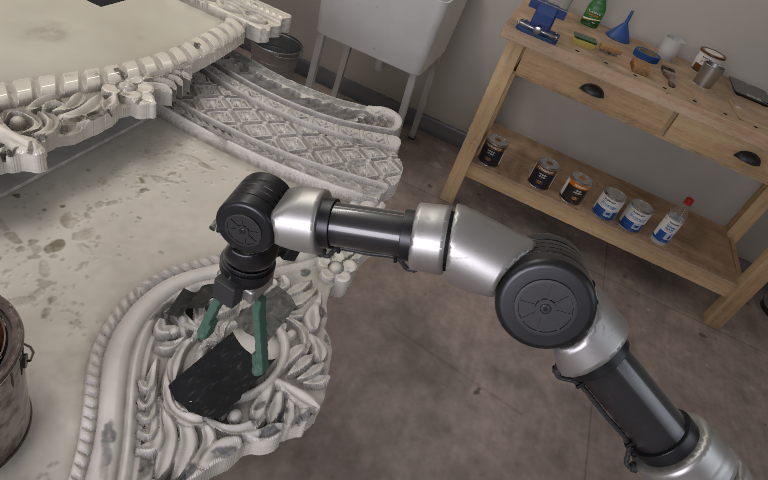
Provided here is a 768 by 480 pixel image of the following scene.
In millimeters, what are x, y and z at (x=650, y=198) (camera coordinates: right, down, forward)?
(1355, -211, 2868)

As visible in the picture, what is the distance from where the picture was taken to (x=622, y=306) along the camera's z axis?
2.539m

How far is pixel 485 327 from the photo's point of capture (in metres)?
2.190

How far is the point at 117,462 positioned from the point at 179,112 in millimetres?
877

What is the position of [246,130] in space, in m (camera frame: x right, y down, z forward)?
(-0.337, -0.269, 1.384)

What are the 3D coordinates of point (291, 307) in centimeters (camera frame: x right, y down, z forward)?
(-16.5, 12.0, 100.6)

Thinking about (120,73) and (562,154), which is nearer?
(120,73)

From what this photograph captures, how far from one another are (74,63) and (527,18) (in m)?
1.775

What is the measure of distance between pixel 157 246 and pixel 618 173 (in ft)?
8.418

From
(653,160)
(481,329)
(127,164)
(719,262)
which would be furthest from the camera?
(653,160)

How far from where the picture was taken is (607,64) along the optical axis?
2182mm

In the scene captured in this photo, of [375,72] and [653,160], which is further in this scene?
[375,72]

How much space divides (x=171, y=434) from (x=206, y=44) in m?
1.009

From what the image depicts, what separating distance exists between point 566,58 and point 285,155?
1.351m

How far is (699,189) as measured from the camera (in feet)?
9.421

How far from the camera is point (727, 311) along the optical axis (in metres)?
2.544

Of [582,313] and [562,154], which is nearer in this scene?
[582,313]

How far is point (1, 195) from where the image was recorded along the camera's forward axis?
1.037 meters

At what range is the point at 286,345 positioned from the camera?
943mm

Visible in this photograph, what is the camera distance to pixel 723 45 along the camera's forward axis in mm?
2505

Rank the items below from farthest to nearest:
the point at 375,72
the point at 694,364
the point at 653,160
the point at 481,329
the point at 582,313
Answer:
the point at 375,72 > the point at 653,160 > the point at 694,364 > the point at 481,329 > the point at 582,313

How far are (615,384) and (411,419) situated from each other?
4.136 ft

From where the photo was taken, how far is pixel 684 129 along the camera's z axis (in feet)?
7.270
